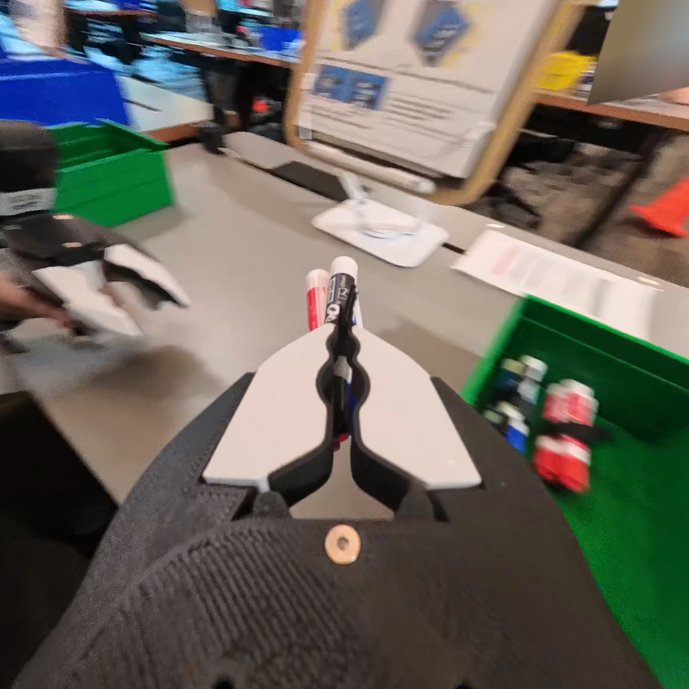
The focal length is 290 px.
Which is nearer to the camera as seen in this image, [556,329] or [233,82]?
[556,329]

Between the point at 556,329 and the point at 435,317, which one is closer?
the point at 556,329

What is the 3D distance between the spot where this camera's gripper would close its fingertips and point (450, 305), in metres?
0.344

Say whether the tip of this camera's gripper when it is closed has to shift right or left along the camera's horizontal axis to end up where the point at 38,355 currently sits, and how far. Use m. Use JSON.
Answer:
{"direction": "left", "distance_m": 0.362}

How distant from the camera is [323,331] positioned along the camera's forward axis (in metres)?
0.121

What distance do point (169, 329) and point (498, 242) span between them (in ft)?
1.939

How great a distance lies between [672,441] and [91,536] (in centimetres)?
63.1

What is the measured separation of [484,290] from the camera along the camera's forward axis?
47.4 centimetres

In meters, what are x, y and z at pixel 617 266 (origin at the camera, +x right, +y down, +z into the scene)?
(0.506, -0.145, 0.536)

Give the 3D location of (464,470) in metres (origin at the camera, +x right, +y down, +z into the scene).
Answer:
(0.028, 0.029, 0.068)

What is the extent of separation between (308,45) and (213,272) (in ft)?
1.175

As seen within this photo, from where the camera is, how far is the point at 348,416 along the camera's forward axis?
0.133 m

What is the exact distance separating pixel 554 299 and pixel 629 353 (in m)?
0.209

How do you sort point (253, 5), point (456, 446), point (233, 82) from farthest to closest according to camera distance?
point (253, 5) → point (233, 82) → point (456, 446)

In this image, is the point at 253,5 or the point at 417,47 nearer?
the point at 417,47

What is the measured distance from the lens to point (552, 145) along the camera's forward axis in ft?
5.316

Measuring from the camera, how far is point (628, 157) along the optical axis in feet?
9.990

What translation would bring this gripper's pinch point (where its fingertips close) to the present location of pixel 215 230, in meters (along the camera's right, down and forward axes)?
(-0.239, -0.205, 0.391)

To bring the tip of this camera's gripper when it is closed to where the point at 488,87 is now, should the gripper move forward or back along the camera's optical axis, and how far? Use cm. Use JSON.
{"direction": "forward", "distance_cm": 17.9}

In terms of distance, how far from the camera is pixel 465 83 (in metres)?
0.334

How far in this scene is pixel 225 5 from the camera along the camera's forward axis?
352.0cm

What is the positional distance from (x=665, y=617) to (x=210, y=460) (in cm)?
35.3

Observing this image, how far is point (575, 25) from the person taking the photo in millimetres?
1631

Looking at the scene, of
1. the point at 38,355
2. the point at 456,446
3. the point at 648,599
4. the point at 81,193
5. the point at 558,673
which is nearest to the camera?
the point at 558,673

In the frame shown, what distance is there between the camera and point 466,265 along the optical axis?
51.1 cm

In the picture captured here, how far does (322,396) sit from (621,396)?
372 millimetres

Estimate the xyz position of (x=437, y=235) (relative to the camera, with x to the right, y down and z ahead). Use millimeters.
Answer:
(182, -213, 564)
